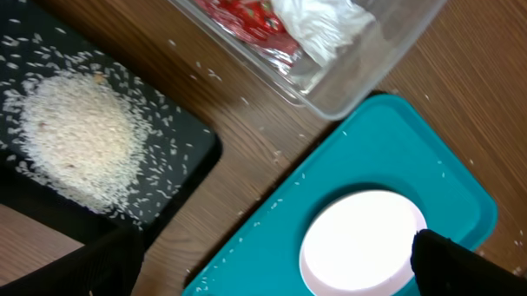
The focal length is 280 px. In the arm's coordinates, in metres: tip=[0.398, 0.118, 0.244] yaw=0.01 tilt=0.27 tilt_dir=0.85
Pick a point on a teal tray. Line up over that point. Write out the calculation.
Teal tray: at (385, 153)
Where the gripper would land: (238, 115)
Offset right in the picture ≈ 0.190 m
Offset up in the picture ≈ -0.052 m
Picture right, in the arm's axes = (cos(yaw), sin(yaw)) = (cos(0.01), sin(0.01)) = (1.000, 0.010)
Picture up, in the arm's axes = (-sin(yaw), cos(yaw)) = (-0.010, 1.000)
Move = offset right × picture right + offset up × picture up = 0.190 × (1.000, 0.010) + (-0.052) × (-0.010, 1.000) = (0.191, -0.050) m
New position = tip + move = (0.398, 0.118) + (0.191, -0.050) = (0.589, 0.068) m
Length of the move = √(0.191² + (-0.050)²) = 0.197 m
Lined up before the move (within 0.02 m)? 0.197 ≥ 0.02, so no
